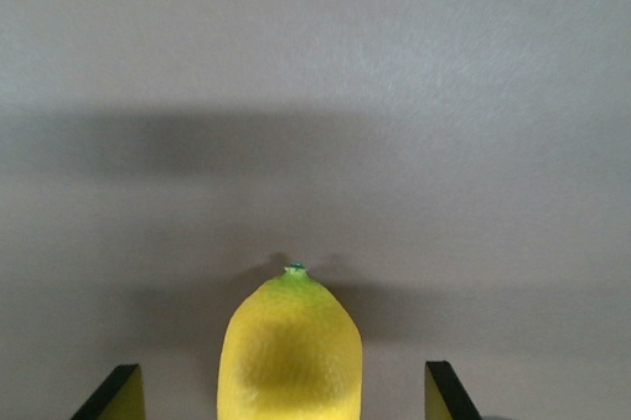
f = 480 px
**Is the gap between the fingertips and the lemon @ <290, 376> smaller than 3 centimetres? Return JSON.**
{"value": true}

